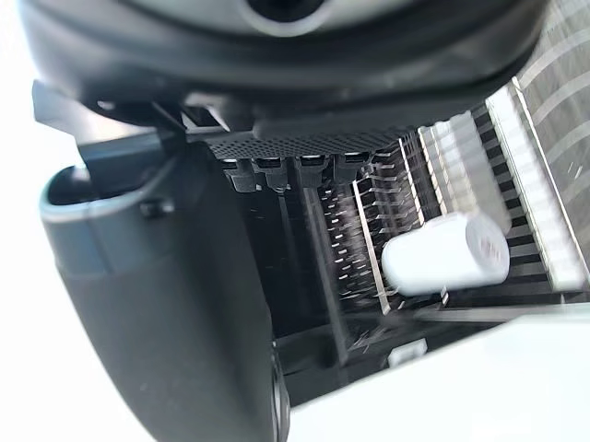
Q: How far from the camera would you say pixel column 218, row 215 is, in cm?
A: Pixel column 218, row 215 sits about 6.1 centimetres away.
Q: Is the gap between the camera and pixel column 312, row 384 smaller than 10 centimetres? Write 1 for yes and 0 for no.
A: 0
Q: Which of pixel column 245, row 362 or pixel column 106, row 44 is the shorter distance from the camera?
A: Pixel column 106, row 44, it seems.
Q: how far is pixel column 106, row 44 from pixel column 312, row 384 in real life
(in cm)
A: About 31.4 centimetres, straight-line.
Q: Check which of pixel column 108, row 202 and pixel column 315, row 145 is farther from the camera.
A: Pixel column 315, row 145, it's more distant.
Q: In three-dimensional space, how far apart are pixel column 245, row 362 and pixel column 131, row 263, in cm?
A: approx 3.6 centimetres
